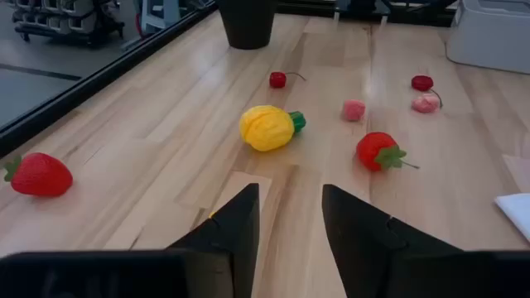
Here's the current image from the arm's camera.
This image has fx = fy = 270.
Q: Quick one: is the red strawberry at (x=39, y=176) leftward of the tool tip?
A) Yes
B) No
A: A
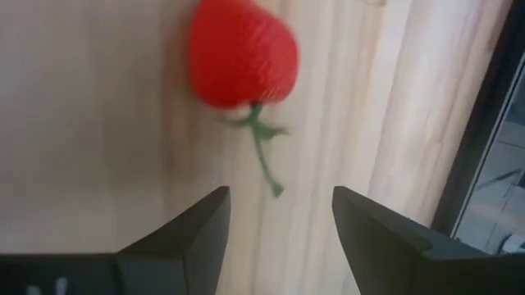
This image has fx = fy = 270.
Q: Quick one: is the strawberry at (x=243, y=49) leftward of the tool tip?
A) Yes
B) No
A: A
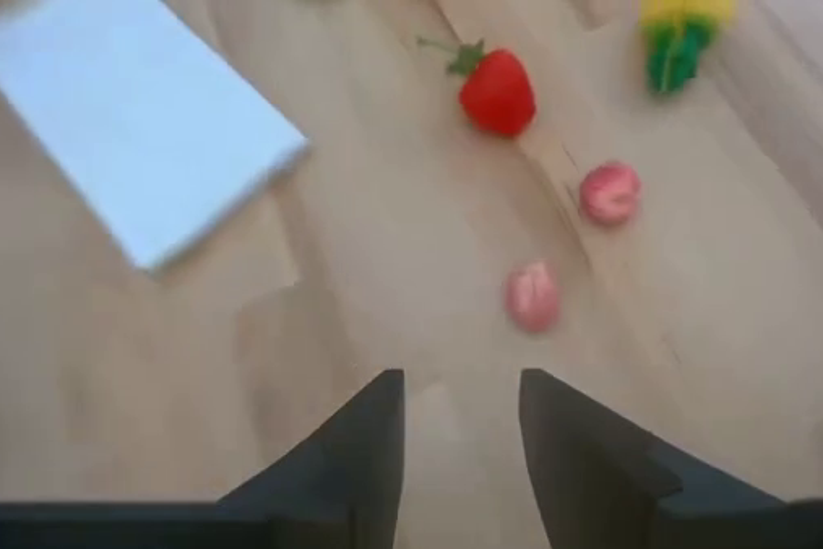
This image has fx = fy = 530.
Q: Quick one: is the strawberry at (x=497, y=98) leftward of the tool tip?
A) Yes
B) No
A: B
